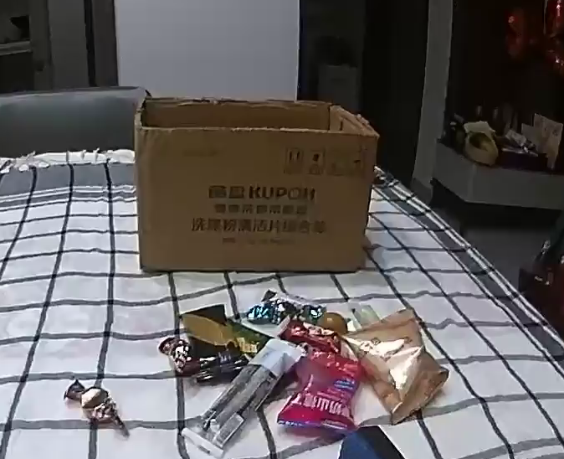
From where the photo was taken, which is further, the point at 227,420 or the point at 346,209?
the point at 346,209

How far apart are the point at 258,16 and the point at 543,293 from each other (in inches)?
48.86

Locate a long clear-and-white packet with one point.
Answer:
(238, 404)

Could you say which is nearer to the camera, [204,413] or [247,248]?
[204,413]

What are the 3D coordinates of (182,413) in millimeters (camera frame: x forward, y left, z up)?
(338, 66, -128)

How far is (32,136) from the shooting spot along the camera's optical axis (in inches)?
34.62

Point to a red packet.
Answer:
(319, 395)

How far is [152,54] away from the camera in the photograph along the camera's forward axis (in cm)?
153.8

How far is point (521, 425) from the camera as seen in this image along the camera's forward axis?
36.2cm

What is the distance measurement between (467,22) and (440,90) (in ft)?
1.41

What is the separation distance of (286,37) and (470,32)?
4.739 feet

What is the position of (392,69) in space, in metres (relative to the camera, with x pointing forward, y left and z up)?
(3.300, -0.787, 1.051)

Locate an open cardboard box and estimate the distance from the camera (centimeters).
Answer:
(254, 197), 49.0 centimeters

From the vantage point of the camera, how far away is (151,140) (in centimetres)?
44.6

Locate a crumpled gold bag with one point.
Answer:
(397, 362)

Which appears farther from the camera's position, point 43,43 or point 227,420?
point 43,43

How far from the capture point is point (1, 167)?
0.78 meters

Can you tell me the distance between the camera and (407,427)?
0.35m

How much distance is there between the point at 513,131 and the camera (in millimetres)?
2680

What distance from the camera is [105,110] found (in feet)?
3.02

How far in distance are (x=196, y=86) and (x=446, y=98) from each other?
1.64 meters
